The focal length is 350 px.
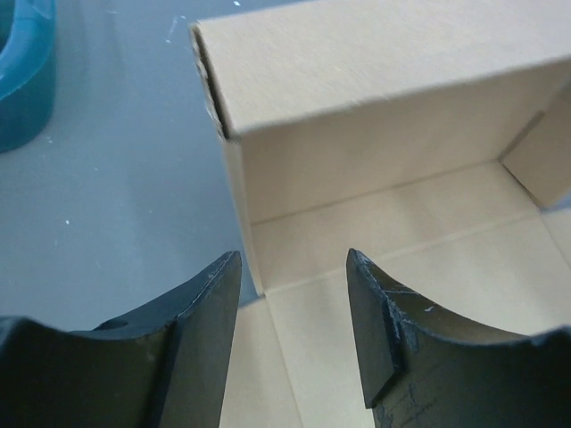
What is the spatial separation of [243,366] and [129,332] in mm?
205

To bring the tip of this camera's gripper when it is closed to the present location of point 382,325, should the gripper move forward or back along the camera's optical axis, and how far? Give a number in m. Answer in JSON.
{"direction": "back", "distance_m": 0.060}

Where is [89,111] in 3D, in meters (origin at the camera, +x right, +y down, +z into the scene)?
(-0.190, -0.098, 0.327)

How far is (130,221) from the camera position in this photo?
0.288 meters

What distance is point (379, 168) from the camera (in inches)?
10.27

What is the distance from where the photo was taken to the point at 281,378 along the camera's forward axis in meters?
0.249

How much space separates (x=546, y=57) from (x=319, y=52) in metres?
0.093

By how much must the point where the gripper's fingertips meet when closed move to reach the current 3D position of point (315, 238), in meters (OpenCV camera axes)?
(0.020, 0.001, 0.140)

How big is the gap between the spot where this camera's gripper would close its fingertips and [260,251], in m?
0.135

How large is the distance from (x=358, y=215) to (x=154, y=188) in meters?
0.176

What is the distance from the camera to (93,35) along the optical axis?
14.28 inches

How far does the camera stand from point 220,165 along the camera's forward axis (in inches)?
12.26

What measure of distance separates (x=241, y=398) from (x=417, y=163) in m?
0.219

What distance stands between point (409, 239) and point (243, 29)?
8.68 inches

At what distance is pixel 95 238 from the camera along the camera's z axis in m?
0.281

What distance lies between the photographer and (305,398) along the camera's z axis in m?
0.244

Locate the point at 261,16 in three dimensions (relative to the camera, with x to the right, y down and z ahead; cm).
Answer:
(-1.1, -7.5, 13.2)

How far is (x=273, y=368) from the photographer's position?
0.823 ft

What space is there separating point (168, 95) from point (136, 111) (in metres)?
0.033

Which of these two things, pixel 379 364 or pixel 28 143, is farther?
pixel 28 143

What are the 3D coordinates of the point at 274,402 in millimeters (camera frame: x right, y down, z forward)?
(-11, 132, 243)

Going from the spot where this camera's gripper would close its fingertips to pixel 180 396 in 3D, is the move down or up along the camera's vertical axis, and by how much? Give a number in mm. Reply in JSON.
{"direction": "down", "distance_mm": 20}

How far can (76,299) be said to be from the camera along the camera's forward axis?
10.33 inches

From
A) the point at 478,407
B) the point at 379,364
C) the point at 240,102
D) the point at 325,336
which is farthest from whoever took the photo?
the point at 325,336

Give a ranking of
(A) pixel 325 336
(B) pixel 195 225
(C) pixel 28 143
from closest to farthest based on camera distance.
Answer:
(A) pixel 325 336, (B) pixel 195 225, (C) pixel 28 143

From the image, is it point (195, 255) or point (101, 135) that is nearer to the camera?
point (195, 255)
